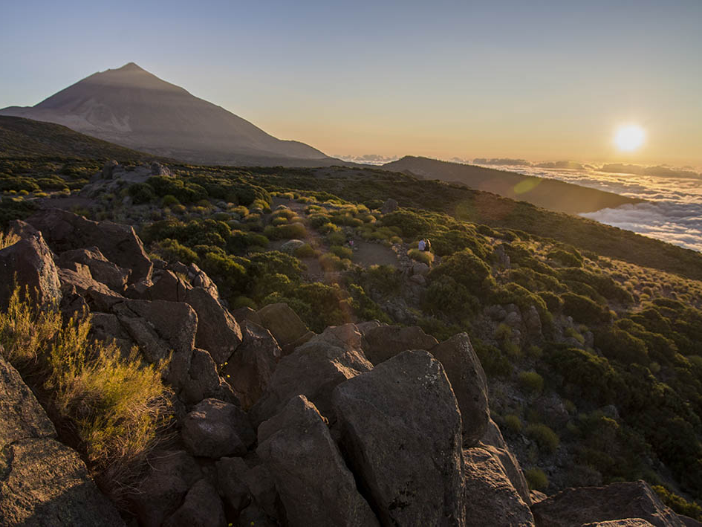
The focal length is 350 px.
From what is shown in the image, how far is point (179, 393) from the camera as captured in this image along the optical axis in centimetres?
565

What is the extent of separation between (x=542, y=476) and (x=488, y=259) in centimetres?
1620

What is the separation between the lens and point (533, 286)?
854 inches

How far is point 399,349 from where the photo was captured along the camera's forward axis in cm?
774

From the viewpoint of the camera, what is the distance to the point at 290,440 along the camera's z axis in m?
3.96

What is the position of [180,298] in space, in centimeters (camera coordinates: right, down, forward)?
(-376, 77, 784)

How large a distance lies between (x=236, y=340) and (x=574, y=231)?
58720 millimetres

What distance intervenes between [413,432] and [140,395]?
135 inches

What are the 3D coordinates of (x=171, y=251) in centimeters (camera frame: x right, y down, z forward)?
(-787, -52, 1558)

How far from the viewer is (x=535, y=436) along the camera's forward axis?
37.5 feet

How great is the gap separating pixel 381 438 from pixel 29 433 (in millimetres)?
3615

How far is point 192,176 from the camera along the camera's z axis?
39.7 m

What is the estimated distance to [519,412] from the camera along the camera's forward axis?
12.4 metres

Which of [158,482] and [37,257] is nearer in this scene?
[158,482]

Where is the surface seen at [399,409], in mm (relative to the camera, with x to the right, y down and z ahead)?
(608, 1831, 4382)

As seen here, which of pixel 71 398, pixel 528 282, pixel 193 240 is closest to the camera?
pixel 71 398

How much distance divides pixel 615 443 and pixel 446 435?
11.5 meters

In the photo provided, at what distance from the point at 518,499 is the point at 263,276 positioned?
12369 mm

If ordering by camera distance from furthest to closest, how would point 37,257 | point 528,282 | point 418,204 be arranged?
point 418,204
point 528,282
point 37,257

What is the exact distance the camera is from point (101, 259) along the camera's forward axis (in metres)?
8.26

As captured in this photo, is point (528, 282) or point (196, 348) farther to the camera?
point (528, 282)

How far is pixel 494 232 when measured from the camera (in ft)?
116

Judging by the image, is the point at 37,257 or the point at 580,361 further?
the point at 580,361
